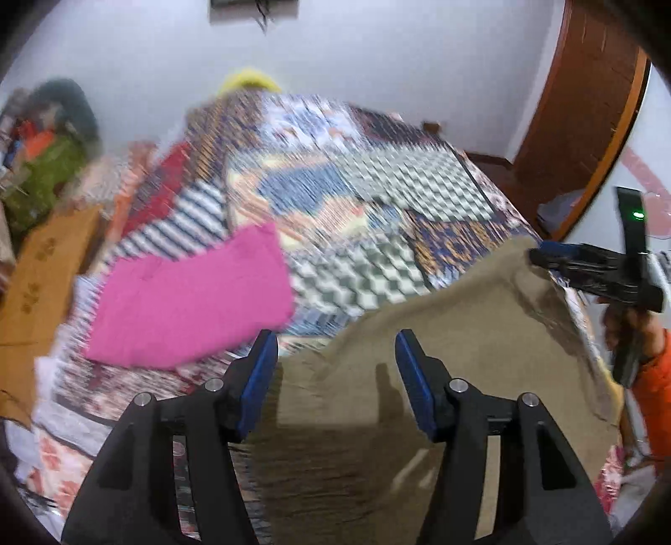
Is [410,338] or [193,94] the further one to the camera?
[193,94]

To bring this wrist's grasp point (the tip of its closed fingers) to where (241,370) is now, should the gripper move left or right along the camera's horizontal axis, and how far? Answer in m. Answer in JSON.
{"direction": "left", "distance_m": 0.033}

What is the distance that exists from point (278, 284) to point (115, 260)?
27.4 cm

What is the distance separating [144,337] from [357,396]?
0.210 m

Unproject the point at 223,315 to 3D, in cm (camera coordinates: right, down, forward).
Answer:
(-10.3, 4.2, 21.9)

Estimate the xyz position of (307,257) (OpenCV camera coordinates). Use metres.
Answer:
(-0.031, -0.014, 0.275)

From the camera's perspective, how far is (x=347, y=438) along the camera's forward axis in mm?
125

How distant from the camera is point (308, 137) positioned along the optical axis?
1.445 feet

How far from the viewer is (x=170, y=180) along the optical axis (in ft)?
1.159

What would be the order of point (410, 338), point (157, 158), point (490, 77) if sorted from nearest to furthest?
point (410, 338) < point (157, 158) < point (490, 77)

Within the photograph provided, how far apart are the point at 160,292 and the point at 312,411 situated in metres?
0.226

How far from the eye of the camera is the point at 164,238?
30.3 centimetres

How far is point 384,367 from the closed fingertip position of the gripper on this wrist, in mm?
56

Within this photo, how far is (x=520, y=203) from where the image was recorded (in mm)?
1475

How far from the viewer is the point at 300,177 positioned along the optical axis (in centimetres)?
33.5

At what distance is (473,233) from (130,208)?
596 millimetres

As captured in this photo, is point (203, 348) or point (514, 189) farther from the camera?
point (514, 189)

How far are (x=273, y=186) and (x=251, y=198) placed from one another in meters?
0.034

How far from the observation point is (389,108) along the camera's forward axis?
1.295m

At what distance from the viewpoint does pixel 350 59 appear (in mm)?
991

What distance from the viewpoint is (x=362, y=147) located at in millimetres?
448

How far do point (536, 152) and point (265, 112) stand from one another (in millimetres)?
2120

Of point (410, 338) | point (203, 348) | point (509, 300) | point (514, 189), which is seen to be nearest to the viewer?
point (410, 338)

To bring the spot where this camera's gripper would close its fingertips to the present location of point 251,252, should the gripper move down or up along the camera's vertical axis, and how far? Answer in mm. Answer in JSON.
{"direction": "up", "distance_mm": 54}

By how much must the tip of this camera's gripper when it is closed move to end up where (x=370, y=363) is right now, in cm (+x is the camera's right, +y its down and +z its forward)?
(2.3, 2.9, 3.8)

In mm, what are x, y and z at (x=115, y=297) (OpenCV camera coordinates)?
(-262, 32, 221)

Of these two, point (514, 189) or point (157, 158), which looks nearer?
point (157, 158)
